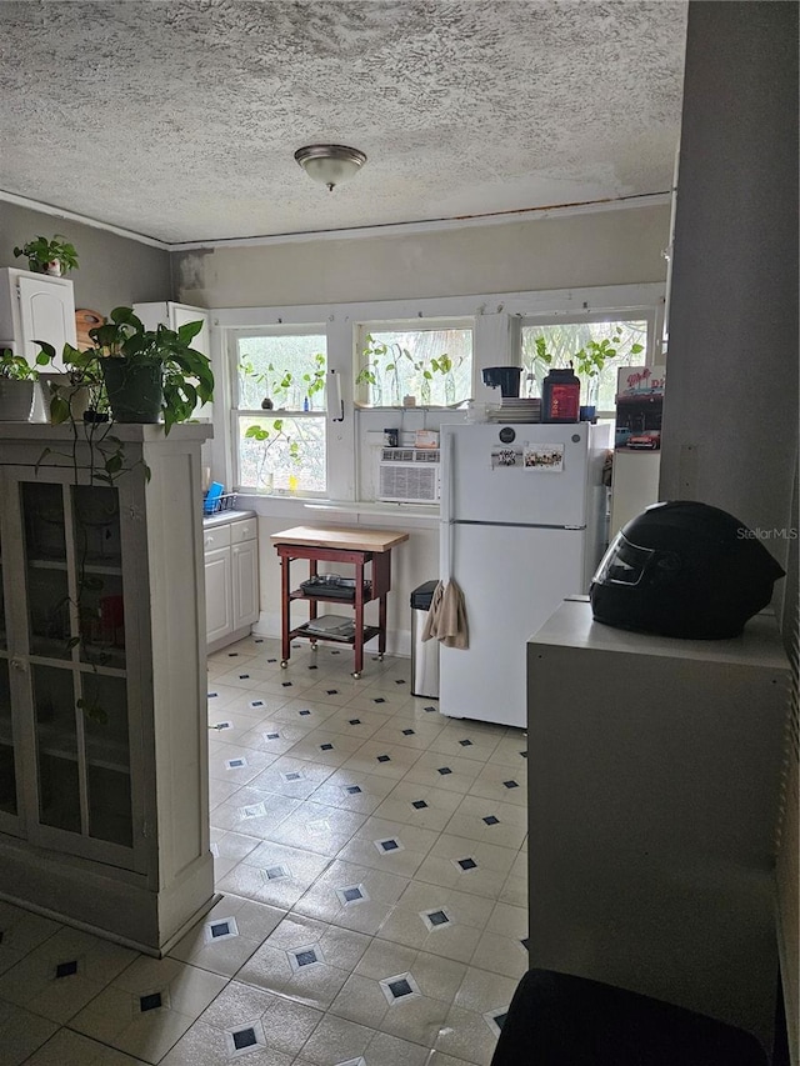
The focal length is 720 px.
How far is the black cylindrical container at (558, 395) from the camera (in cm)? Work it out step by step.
Opposite edges: (561, 368), (561, 423)
Physical size ≈ 26.1 cm
Apparent size = 423 - 368 = 55 px
Distance = focal length * physical size / apparent size = 720 * 26.1 / 55 = 341.7 cm
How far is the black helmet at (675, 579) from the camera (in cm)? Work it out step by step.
Opposite edges: (594, 573), (784, 573)
Physical size ≈ 35.5 cm
Apparent size = 784 - 594 = 190 px
Distance = focal length * physical size / apparent size = 720 * 35.5 / 190 = 134.5 cm
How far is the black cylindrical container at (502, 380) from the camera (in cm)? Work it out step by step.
Opposite edges: (482, 381), (520, 381)
Physical size ≈ 19.6 cm
Apparent size = 520 - 482 = 38 px
Distance = focal length * physical size / apparent size = 720 * 19.6 / 38 = 371.4 cm
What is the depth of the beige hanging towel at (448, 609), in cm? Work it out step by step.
Opposite edges: (450, 579), (450, 648)
Physical size ≈ 35.1 cm
Apparent size = 648 - 579 = 69 px
Distance = focal length * physical size / apparent size = 720 * 35.1 / 69 = 366.3 cm
